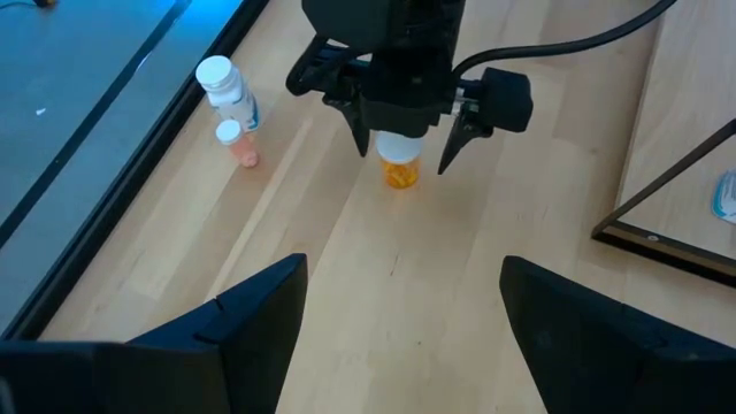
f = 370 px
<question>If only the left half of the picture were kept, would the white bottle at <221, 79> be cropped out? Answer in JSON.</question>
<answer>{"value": "no"}</answer>
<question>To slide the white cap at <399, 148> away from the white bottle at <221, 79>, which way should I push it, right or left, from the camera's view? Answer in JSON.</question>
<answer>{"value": "right"}</answer>
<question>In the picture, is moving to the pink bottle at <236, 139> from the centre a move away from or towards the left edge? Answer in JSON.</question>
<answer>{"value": "towards"}</answer>
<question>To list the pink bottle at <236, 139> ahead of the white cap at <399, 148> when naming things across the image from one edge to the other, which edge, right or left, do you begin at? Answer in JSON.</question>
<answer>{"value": "left"}</answer>
